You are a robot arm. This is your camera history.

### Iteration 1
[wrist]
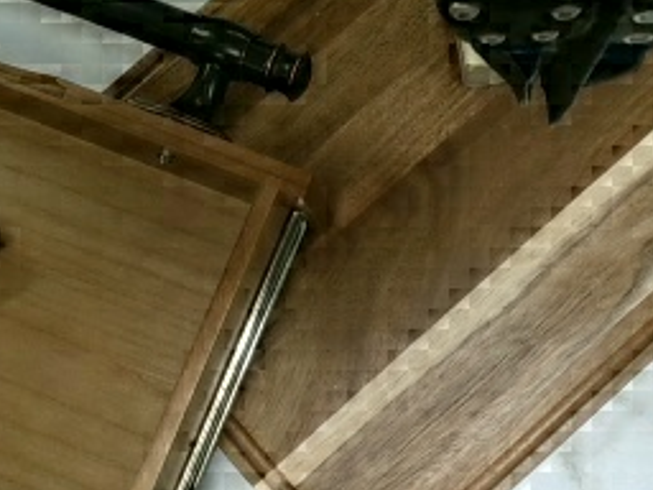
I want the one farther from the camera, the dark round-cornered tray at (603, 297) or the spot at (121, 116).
the dark round-cornered tray at (603, 297)

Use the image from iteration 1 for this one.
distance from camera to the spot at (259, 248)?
approx. 35.1 cm


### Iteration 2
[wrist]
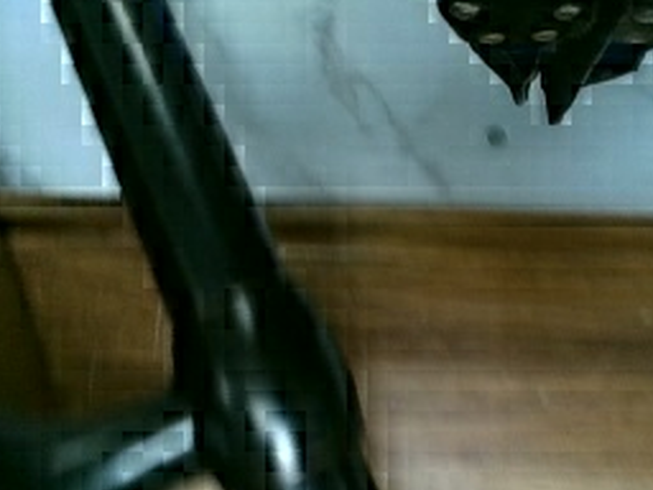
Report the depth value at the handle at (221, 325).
approx. 13.1 cm

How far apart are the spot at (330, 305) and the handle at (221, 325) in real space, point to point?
approx. 7.5 cm

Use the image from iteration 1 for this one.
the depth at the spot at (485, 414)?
approx. 40.9 cm

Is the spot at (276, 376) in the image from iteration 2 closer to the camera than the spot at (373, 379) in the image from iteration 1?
yep

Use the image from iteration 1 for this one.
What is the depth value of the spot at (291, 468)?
approx. 41.5 cm

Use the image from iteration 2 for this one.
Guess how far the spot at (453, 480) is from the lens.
approx. 18.8 cm

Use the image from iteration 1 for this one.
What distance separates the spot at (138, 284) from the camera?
approx. 42.4 cm

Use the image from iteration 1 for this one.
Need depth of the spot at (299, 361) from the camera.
approx. 42.5 cm

